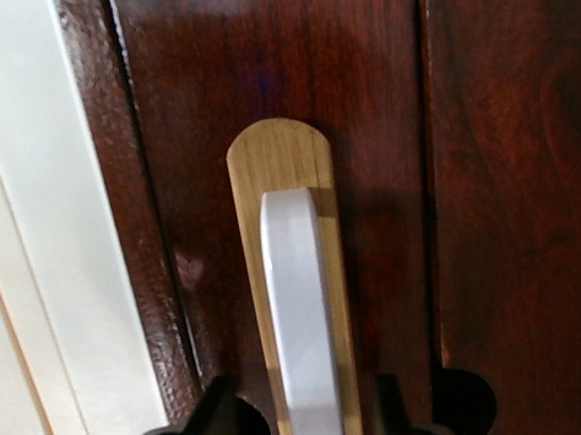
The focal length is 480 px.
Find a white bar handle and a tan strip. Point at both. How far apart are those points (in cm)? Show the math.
White bar handle: pixel (299, 325), depth: about 11.9 cm
Tan strip: pixel (278, 161), depth: about 13.4 cm
Offset in the image plane: about 4.4 cm
Depth offset = 13.4 - 11.9 = 1.5 cm
Distance = sqrt(offset in the image plane^2 + depth offset^2) = sqrt(4.4^2 + 1.5^2) = 4.6 cm
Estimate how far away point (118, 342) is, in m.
0.155
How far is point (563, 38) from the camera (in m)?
0.129
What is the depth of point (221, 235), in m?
0.144
